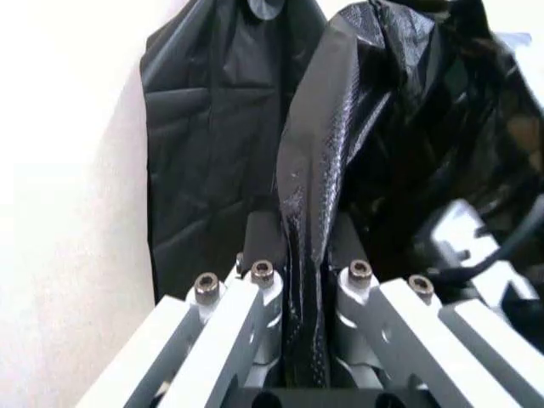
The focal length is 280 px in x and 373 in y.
From the camera, how far is the spot at (267, 21)? I need it in mm. Format: JSON
=> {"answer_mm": 339}
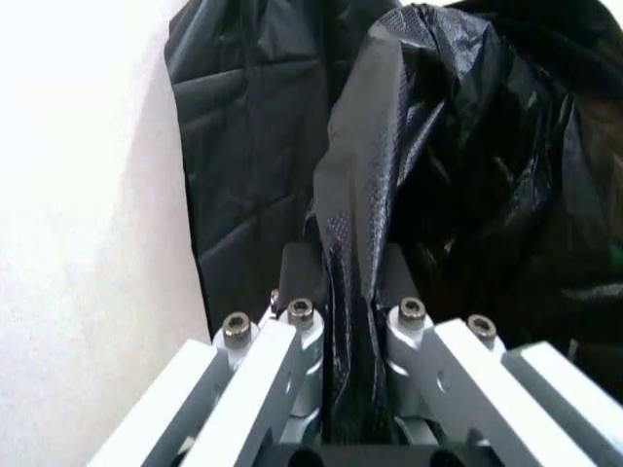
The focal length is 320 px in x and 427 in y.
From the camera, how far is the spot at (27, 89)? I need it in mm. Format: JSON
=> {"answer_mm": 267}
